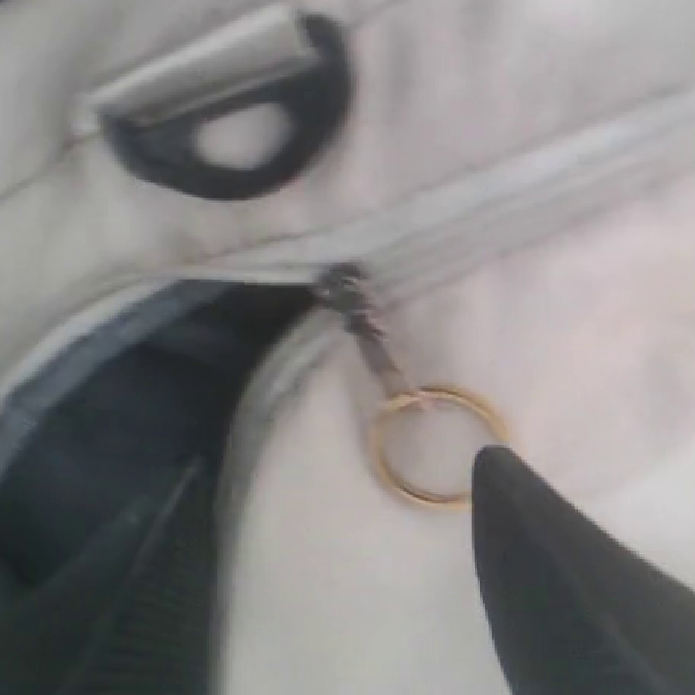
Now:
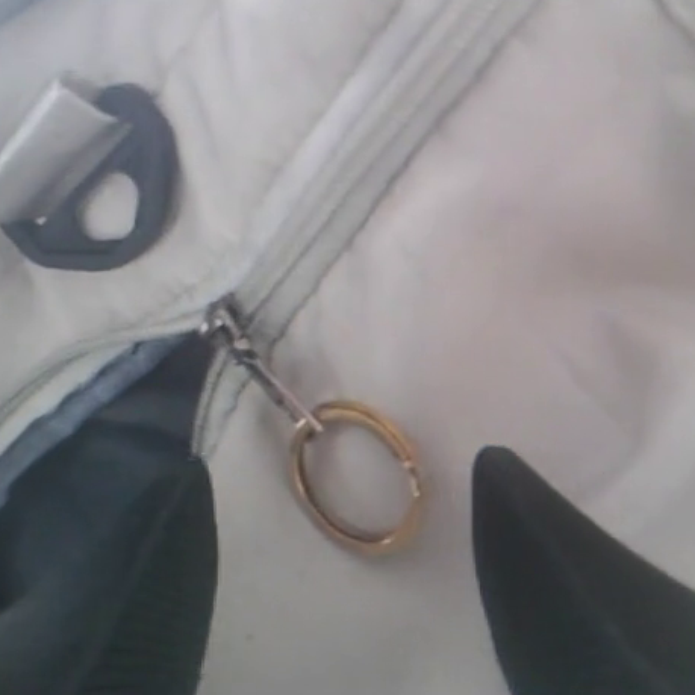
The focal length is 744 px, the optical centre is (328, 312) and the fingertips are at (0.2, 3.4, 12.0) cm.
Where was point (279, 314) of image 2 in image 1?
[403, 291]
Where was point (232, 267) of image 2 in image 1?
[367, 234]
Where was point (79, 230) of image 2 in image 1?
[189, 147]
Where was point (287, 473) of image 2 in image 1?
[364, 433]
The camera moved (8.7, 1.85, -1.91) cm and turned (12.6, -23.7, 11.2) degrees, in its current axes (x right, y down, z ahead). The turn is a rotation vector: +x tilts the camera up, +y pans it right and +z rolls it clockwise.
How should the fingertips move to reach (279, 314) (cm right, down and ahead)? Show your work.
Match in image 1: (403, 291)
Lens distortion: small
With the camera's turn undone = (403, 291) rotated by (-12.6, 23.7, -11.2) degrees = (763, 416)
Parallax in x = 763 - 279 = 484 px
Pixels from centre = 763 - 328 = 435 px
Depth = (focal length * move right - pixels from centre * move ahead) / parallax = (744 * 8.7 - 435 * (-1.91)) / 484 = (6472.8 - (-830.85)) / 484 = 7303.65 / 484 = 15.1 cm
Right of the camera = (x - centre x) * depth / focal length = (279 - 328) * 15.1 / 744 = -1.0 cm
Down from the camera = (y - centre y) * depth / focal length = (314 - 312) * 15.1 / 744 = 0.0 cm
Offset = (right, down, depth) - fingertips = (-1.0, 0.0, 15.1) - (0.2, 3.4, 12.0) = (-1.2, -3.4, 3.1) cm
Would closing now pinch that exact spot? no
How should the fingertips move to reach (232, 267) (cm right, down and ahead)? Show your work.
Match in image 1: (367, 234)
Lens distortion: small
With the camera's turn undone = (367, 234) rotated by (-12.6, 23.7, -11.2) degrees = (700, 360)
Parallax in x = 700 - 232 = 468 px
Pixels from centre = 700 - 328 = 372 px
Depth = (focal length * move right - pixels from centre * move ahead) / parallax = (744 * 8.7 - 372 * (-1.91)) / 468 = (6472.8 - (-710.52)) / 468 = 7183.32 / 468 = 15.3 cm
Right of the camera = (x - centre x) * depth / focal length = (232 - 328) * 15.3 / 744 = -2.0 cm
Down from the camera = (y - centre y) * depth / focal length = (267 - 312) * 15.3 / 744 = -0.9 cm
Offset = (right, down, depth) - fingertips = (-2.0, -0.9, 15.3) - (0.2, 3.4, 12.0) = (-2.2, -4.3, 3.3) cm
Would closing now pinch that exact spot? no
